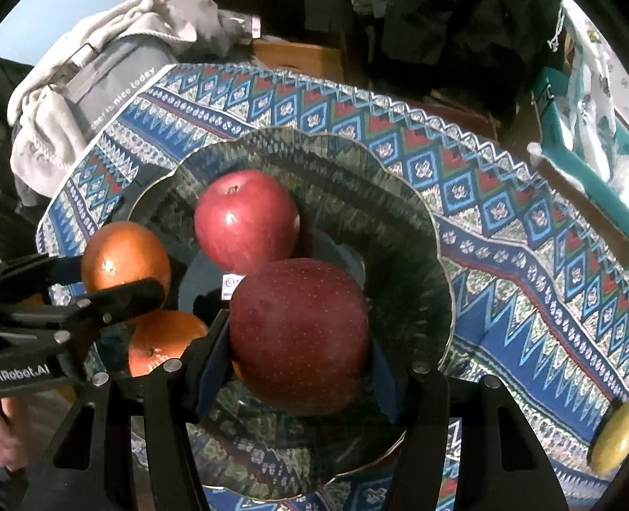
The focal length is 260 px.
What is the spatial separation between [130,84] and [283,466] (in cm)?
57.8

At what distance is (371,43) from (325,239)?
646 mm

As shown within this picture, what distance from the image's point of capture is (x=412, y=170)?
187mm

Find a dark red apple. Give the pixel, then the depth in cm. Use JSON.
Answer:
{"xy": [299, 332], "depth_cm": 8.9}

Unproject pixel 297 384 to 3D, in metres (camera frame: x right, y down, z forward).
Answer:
(-0.006, 0.048, 0.087)

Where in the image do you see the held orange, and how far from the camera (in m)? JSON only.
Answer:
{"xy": [125, 259], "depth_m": 0.111}

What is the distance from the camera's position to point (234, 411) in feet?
0.504

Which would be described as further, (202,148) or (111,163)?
(111,163)

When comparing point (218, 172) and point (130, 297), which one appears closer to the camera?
point (130, 297)

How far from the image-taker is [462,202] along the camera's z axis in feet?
0.563

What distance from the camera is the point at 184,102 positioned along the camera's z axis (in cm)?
26.8

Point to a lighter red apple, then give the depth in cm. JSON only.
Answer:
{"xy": [247, 220], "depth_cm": 14.1}

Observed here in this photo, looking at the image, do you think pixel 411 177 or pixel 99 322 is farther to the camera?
pixel 411 177

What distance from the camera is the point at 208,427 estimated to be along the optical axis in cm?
14.8

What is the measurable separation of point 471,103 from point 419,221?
62.7 cm

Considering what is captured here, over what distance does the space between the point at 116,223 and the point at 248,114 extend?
184 millimetres

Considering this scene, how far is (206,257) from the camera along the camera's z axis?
20.2 centimetres

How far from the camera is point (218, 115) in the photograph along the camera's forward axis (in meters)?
0.248

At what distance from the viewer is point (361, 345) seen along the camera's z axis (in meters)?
0.093

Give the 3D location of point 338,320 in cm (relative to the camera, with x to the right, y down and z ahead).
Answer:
(0.9, 2.4, 9.3)

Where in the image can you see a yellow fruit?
[614,437]
